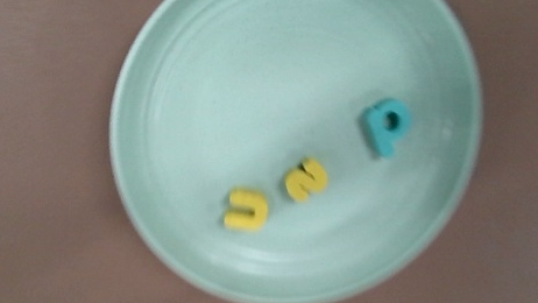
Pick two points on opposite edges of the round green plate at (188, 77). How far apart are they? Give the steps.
True size ≈ 19.8 cm
Opposite edges: (110, 123), (481, 123)
Apparent size = 481 - 110 = 371 px
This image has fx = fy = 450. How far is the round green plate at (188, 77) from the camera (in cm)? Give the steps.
Depth = focal length * true size / apparent size = 450 * 19.8 / 371 = 24.0 cm
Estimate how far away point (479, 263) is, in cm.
32.1
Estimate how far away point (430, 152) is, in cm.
27.1
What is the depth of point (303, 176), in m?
0.265
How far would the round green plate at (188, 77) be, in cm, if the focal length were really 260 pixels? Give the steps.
Depth = focal length * true size / apparent size = 260 * 19.8 / 371 = 13.9 cm
